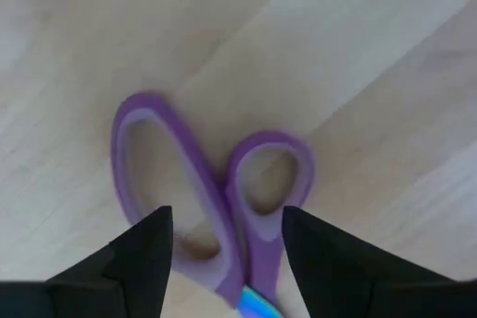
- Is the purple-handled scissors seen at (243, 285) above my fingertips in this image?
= no
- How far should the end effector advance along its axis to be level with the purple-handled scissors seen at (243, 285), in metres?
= 0.010
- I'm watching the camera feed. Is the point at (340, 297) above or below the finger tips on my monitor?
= below
